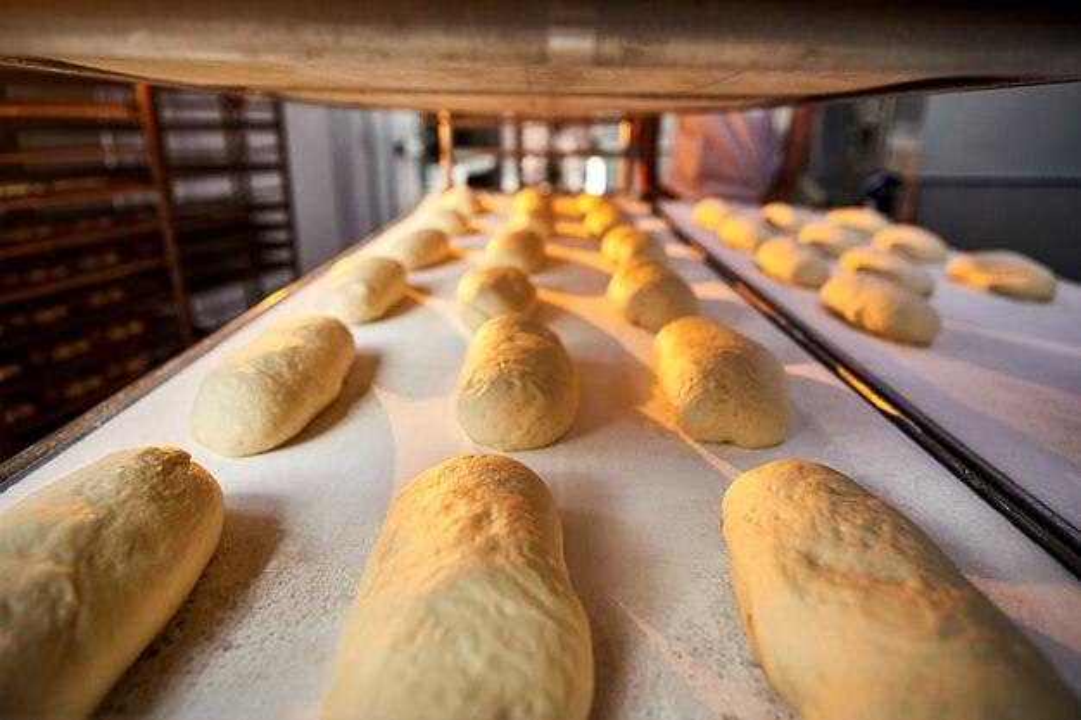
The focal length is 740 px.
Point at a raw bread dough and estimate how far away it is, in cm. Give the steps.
Pixel: (271, 385)
Edges: (199, 441), (347, 330)
Size in pixels = √((347 - 199)² + (441 - 330)²) = 185 px
Physical size ≈ 17.0 cm
Distance from the camera = focal length · physical size / size in pixels = 740 · 17.0 / 185 = 68.0 cm
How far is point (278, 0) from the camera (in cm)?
34.1
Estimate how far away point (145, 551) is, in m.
0.473
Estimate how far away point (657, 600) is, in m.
0.495
